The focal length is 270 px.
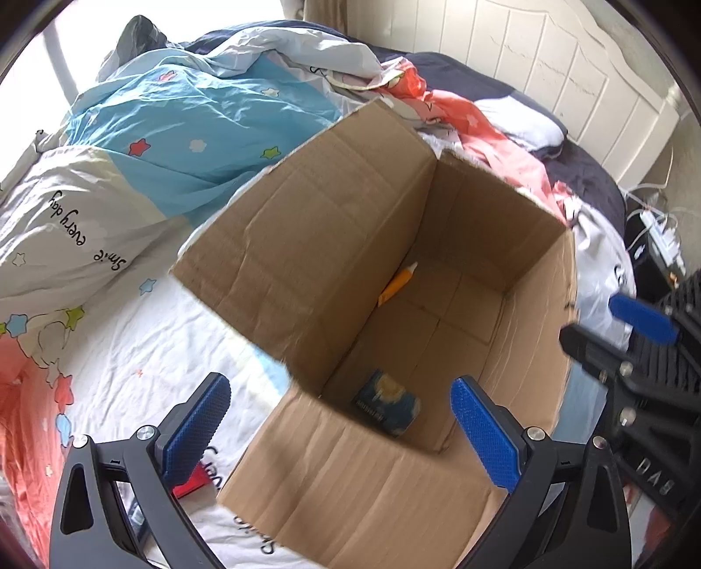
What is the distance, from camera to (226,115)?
32.6 cm

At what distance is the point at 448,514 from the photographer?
0.325 feet

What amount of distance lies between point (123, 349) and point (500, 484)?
457mm

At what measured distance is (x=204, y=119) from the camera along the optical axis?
30.4 cm

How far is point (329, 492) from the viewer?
109 millimetres

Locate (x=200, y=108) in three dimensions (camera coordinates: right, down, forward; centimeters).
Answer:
(-21.2, -28.9, 29.2)

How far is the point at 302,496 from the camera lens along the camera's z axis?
0.108 meters

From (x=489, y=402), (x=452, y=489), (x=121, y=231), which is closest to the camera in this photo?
(x=489, y=402)

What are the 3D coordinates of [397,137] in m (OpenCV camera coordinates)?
(0.050, -0.143, 0.204)

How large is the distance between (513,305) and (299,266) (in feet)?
0.913

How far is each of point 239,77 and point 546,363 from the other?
0.611 m

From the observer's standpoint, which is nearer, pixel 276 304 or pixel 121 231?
pixel 276 304

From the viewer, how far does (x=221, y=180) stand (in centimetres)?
39.4

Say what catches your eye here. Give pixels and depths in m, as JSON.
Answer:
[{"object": "open cardboard box", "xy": [307, 210], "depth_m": 0.159}, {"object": "orange tube", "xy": [396, 283], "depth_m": 0.320}, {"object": "bed", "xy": [131, 350], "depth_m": 0.309}, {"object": "small dark packet", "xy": [388, 406], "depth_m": 0.253}]

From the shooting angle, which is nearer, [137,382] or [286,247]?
[286,247]

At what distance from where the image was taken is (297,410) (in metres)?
0.132

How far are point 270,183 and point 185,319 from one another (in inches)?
10.54

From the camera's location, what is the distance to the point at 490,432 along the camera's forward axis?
0.074 m
